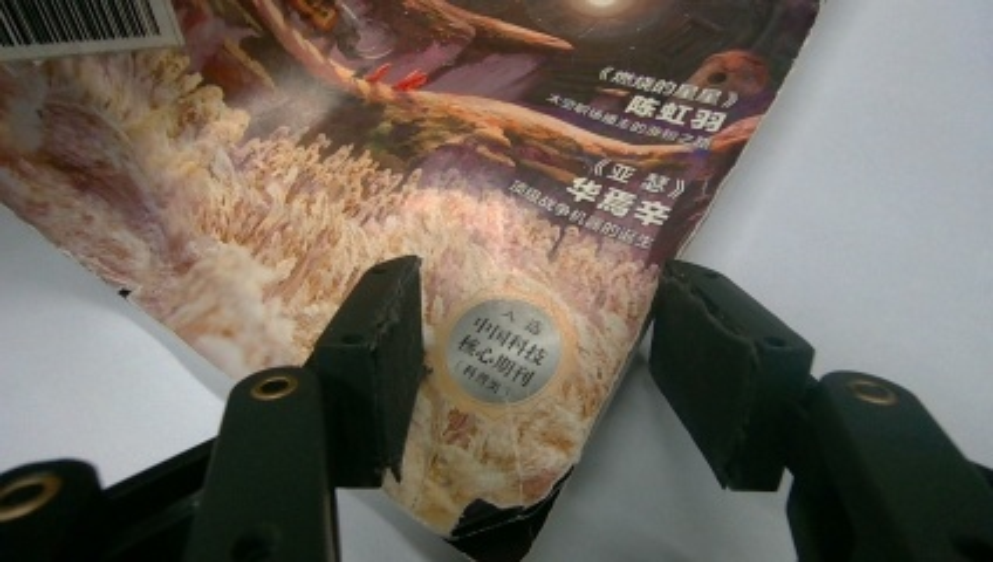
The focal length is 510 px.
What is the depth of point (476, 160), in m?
0.132
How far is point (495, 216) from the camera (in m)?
0.121
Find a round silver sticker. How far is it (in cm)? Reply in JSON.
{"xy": [504, 343], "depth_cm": 10.4}
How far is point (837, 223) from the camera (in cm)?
12.5
